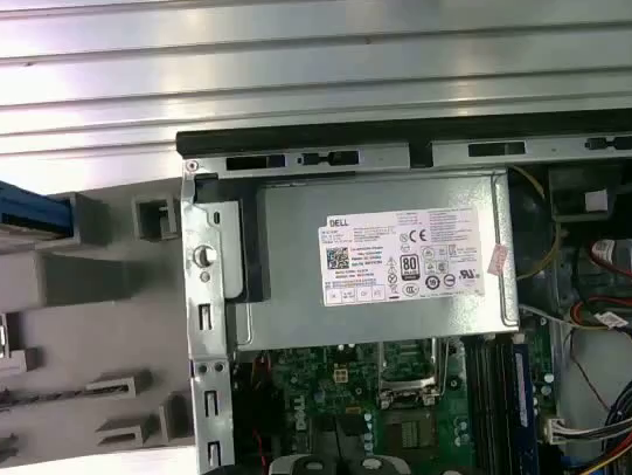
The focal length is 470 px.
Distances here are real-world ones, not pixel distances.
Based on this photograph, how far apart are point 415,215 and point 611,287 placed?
0.19 metres

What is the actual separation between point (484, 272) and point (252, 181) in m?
0.12

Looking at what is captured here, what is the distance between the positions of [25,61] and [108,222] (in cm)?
15.5

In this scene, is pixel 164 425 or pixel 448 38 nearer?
pixel 164 425

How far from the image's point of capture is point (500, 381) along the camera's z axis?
352 millimetres

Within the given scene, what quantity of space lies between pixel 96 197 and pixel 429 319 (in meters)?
0.28

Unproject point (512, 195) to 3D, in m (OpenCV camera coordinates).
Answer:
(0.158, -0.033, 0.376)

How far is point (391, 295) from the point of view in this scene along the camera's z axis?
21.9 centimetres

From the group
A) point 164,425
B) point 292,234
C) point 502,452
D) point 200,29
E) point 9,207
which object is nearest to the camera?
point 292,234

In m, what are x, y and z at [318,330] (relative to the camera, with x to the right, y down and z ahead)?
(0.001, 0.044, 0.217)

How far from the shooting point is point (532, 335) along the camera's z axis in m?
0.36

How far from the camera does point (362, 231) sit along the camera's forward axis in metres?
0.22

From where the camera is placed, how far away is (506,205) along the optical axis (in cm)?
22.5

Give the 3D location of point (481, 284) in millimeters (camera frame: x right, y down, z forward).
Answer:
(79, 23, 221)

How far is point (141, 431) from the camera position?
1.089ft

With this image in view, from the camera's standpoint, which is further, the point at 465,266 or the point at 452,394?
the point at 452,394

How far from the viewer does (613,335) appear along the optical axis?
1.256 ft

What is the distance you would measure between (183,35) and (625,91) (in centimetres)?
37.5

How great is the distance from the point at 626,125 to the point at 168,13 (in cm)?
34.5

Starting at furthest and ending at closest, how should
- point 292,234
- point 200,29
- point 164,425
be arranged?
point 200,29, point 164,425, point 292,234

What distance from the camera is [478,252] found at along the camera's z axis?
0.22 meters

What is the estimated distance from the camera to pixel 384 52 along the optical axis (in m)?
0.40

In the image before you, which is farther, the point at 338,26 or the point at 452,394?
the point at 338,26
